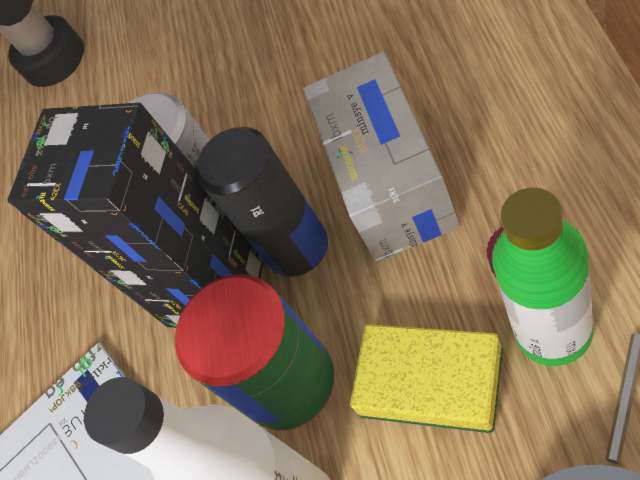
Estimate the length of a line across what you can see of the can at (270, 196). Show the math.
Real size ≈ 5.0 cm
Endpoints: (235, 225), (292, 179)
Size in pixels = √((292 - 235)² + (225 - 179)²) = 73 px
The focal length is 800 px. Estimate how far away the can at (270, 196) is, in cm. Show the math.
Distance from the camera = focal length · real size / size in pixels = 800 · 5.0 / 73 = 54.8 cm
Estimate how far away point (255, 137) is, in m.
0.523
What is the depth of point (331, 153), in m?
0.574
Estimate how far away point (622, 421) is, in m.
0.489
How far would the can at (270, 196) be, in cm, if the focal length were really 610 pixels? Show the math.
Distance from the camera = focal length · real size / size in pixels = 610 · 5.0 / 73 = 41.8 cm
